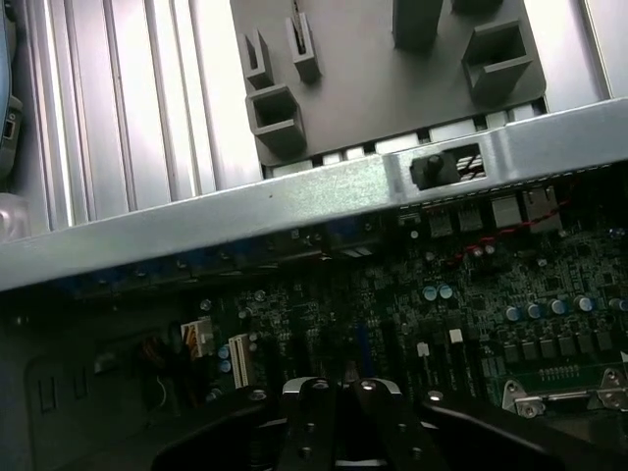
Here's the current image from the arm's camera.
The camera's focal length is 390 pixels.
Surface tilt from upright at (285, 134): 2 degrees
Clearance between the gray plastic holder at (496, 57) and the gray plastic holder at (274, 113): 117 millimetres
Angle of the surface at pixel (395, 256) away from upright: 88 degrees
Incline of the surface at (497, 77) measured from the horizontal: 89 degrees
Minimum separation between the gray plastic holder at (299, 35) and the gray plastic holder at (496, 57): 101 millimetres
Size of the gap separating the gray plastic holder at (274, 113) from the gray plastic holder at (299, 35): 22 millimetres
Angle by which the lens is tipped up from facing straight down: 12 degrees
